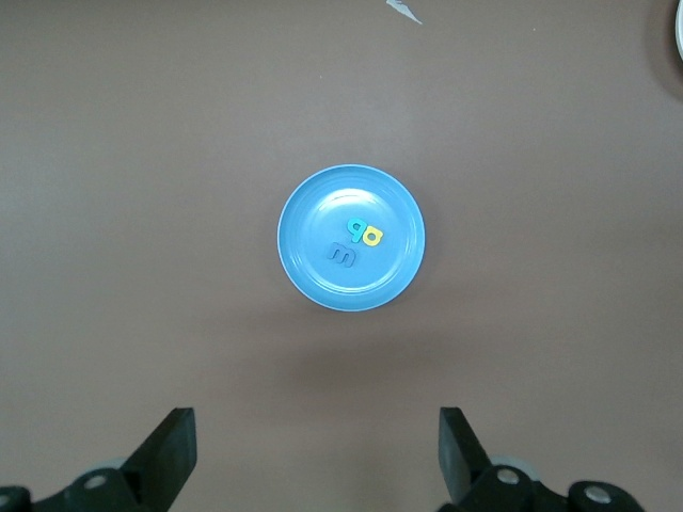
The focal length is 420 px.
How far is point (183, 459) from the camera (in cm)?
13.8
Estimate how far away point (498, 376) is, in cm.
59.9
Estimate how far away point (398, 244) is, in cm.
57.0
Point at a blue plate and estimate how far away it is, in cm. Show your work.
Position in the image: (352, 226)
Endpoints: (278, 237), (424, 237)
Span in the image = 424 - 278 = 146 px
Actual span ≈ 19.6 cm
Distance = focal length * actual span / span in the image = 420 * 19.6 / 146 = 56.4 cm
